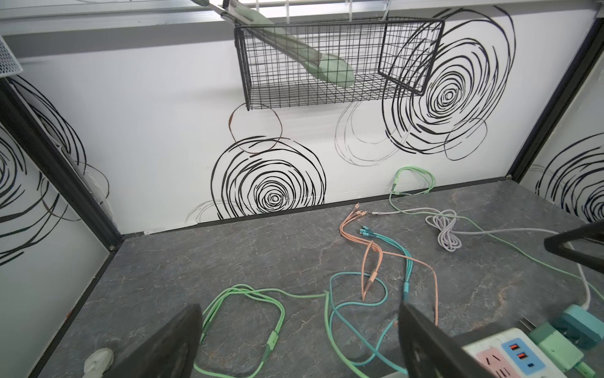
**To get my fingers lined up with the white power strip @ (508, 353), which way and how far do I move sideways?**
Around 0.29 meters right.

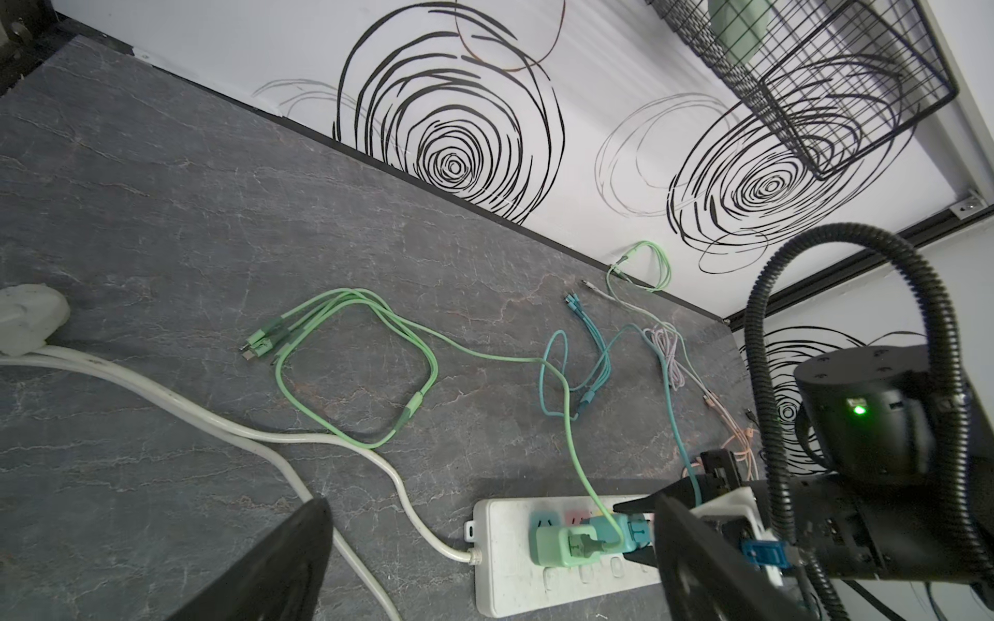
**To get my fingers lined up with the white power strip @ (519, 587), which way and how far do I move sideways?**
Around 0.02 meters right.

